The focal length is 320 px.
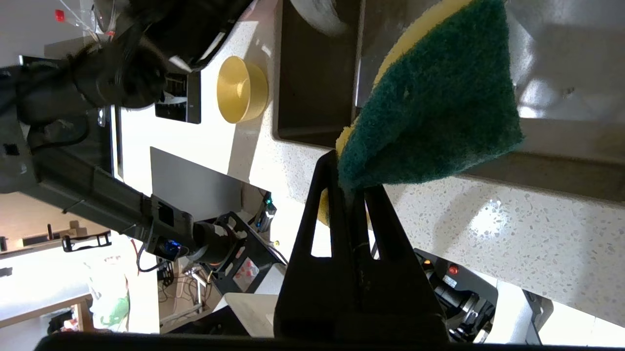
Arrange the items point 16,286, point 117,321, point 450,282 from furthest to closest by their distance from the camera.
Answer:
point 16,286, point 117,321, point 450,282

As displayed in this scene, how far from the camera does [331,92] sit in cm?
64.8

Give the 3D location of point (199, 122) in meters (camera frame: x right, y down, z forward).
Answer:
(-0.286, -0.135, 0.791)

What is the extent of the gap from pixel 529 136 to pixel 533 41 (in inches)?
5.38

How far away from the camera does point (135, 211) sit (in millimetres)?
528

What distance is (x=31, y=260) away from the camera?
2.59 m

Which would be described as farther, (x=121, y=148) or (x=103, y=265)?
(x=103, y=265)

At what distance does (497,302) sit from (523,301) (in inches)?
2.56

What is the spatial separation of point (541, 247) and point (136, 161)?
130.7 centimetres

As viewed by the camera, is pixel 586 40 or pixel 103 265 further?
pixel 103 265

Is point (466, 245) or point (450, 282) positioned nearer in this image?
point (466, 245)

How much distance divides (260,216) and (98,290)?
3.097 feet

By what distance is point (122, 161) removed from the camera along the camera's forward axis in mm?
1299

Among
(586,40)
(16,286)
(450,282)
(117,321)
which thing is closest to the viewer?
(586,40)

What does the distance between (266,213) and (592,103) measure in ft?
5.89

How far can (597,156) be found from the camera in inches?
16.43

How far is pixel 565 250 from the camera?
285 millimetres

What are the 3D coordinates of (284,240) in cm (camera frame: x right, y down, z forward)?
(-18.0, 40.2, 197.2)

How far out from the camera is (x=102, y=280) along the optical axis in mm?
1503

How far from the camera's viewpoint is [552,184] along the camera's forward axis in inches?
12.36

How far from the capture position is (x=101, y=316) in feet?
4.90

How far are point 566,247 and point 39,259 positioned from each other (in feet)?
11.51

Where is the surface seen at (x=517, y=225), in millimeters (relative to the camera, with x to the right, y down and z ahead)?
(203, 49, 310)
